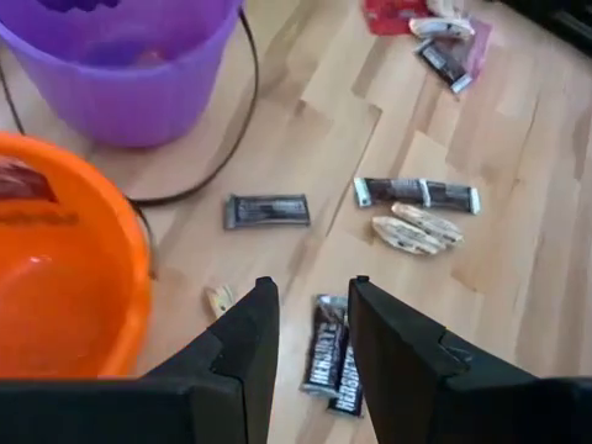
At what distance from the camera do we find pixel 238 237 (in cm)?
36.0

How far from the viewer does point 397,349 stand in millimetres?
73

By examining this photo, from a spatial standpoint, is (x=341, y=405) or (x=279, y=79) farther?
(x=279, y=79)

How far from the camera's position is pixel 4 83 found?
1.123 feet

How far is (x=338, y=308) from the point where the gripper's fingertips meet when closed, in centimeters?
25.6

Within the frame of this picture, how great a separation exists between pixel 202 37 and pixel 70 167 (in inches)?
8.62

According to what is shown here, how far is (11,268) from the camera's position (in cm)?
28.7

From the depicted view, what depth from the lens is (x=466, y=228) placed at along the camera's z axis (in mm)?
435

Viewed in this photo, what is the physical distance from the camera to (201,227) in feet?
1.16

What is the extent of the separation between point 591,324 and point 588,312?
0.52 inches

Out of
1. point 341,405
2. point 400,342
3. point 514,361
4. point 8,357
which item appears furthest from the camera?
point 514,361

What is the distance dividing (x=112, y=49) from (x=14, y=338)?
269mm

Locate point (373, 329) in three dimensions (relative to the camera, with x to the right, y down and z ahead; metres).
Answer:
(0.016, 0.023, 0.086)

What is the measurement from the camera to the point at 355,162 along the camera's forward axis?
0.42 meters

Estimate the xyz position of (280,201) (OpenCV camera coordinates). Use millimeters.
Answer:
(-15, -19, 374)

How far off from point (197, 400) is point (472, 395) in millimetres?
36

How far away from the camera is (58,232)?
0.897 ft

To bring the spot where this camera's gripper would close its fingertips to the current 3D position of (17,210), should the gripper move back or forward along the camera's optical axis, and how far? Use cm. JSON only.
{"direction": "forward", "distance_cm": 13.7}

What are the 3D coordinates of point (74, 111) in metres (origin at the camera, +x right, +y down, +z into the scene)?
(-0.161, -0.080, 0.283)

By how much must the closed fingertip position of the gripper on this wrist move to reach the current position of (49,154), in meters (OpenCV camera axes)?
(-0.135, -0.056, 0.094)

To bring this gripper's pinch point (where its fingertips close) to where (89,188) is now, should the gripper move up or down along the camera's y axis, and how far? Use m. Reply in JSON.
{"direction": "up", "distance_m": 0.038}

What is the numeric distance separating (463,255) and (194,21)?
0.35m

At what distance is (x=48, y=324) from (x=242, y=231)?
170mm

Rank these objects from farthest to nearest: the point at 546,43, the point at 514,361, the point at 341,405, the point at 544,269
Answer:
the point at 546,43 > the point at 544,269 > the point at 514,361 > the point at 341,405

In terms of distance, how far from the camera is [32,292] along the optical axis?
0.957 ft

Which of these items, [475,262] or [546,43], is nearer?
[475,262]
